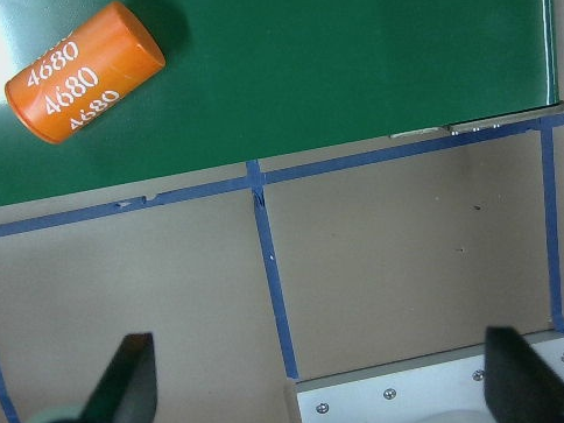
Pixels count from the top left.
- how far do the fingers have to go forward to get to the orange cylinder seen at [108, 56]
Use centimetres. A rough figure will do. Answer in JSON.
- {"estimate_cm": 16}
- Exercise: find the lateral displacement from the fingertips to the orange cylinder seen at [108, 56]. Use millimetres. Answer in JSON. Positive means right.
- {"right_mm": -107}
